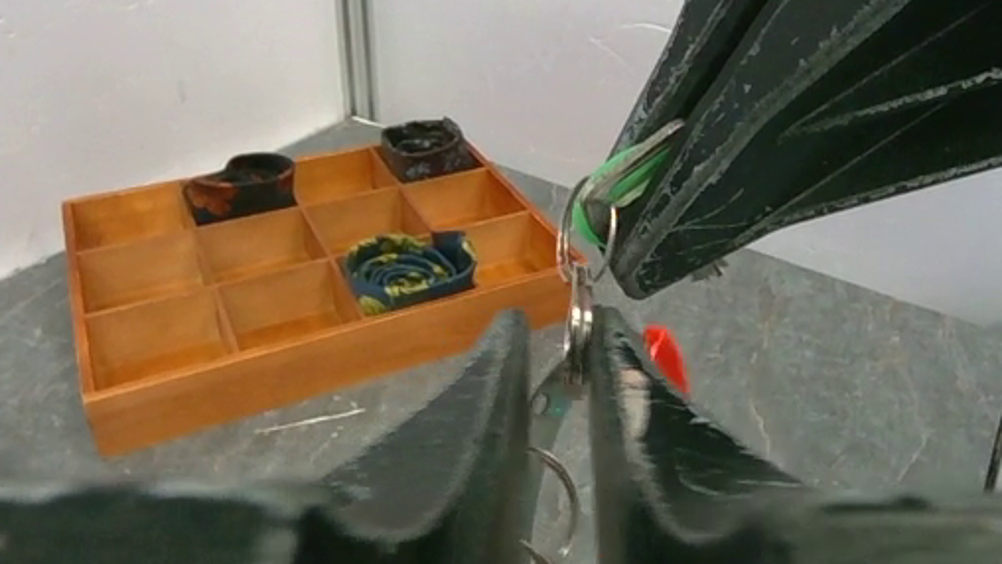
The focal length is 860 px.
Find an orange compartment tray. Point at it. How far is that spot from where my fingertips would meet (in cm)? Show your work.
Where the fingertips would meet: at (558, 328), depth: about 14.9 cm
Orange compartment tray: at (221, 328), depth: about 59.6 cm
Forward = object depth - fingertip depth = 59.6 - 14.9 = 44.7 cm
Right of the fingertips: about -24.2 cm
Down from the fingertips: about 5.6 cm
Distance = sqrt(forward^2 + right^2 + down^2) = sqrt(44.7^2 + (-24.2)^2 + 5.6^2) = 51.1 cm
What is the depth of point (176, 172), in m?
0.816
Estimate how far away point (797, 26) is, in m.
0.113
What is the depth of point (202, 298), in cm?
59.8
